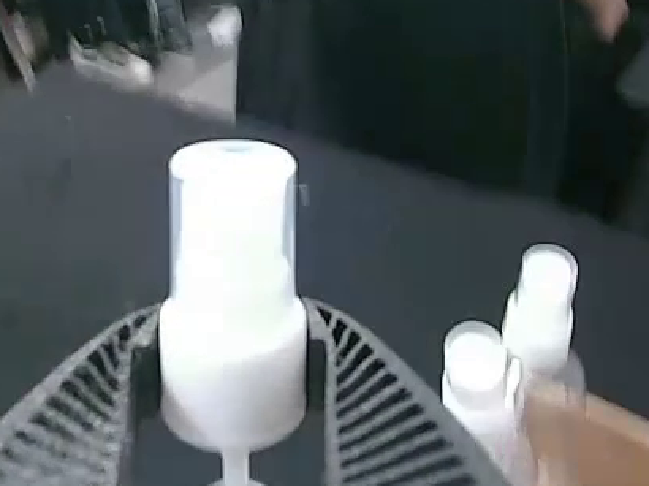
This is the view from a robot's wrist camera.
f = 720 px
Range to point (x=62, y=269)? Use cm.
46.5 cm

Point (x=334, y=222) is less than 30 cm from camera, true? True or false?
false

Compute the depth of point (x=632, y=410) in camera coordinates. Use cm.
37.1 cm

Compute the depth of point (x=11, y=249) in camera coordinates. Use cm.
48.4 cm

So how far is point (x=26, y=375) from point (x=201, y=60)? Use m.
1.865 m

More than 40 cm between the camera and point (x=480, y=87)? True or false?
true

